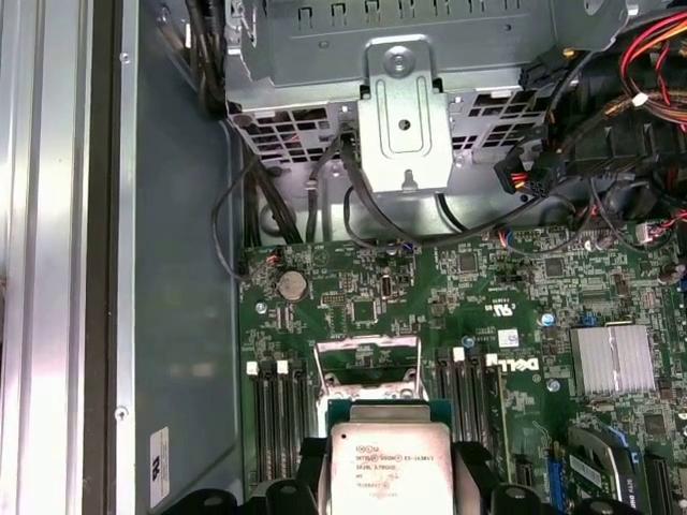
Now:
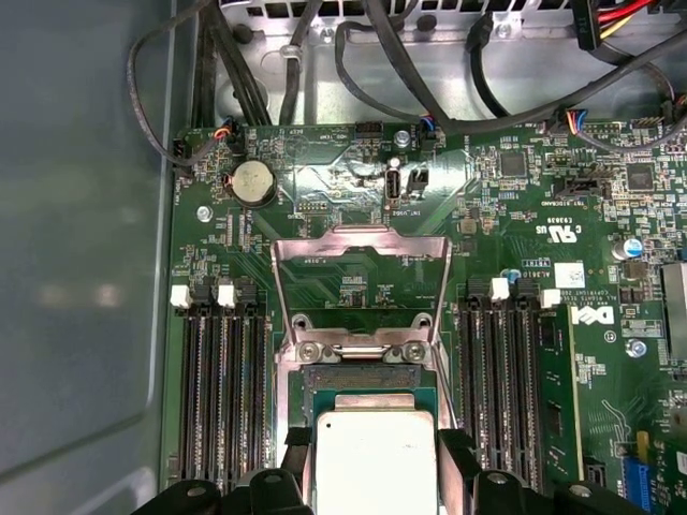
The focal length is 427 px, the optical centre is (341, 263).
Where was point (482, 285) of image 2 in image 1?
[447, 352]
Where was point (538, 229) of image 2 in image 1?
[486, 307]
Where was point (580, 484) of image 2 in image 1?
on the gripper
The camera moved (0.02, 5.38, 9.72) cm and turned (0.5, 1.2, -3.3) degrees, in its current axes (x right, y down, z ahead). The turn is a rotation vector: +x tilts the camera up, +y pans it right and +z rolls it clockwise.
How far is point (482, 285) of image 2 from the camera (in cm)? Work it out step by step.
Match in image 1: (447, 352)
Lens distortion: small
Without the rotation = (447, 352) rotated by (-0.5, -1.2, 3.3) degrees = (432, 361)
Shift in y = 361 - 285 = 76 px
Pixels from centre = 361 - 263 = 98 px
Depth = (focal length * move down - pixels from centre * move ahead) / shift = (427 * 5.38 - 98 * 9.72) / 76 = (2297.26 - 952.56) / 76 = 1344.7 / 76 = 17.7 cm
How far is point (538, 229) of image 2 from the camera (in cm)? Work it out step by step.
Match in image 1: (486, 307)
Lens distortion: small
Without the rotation = (486, 307) rotated by (-0.5, -1.2, 3.3) degrees = (473, 318)
Shift in y = 318 - 229 = 89 px
Pixels from centre = 318 - 263 = 55 px
Depth = (focal length * move down - pixels from centre * move ahead) / shift = (427 * 5.38 - 55 * 9.72) / 89 = (2297.26 - 534.6) / 89 = 1762.66 / 89 = 19.8 cm
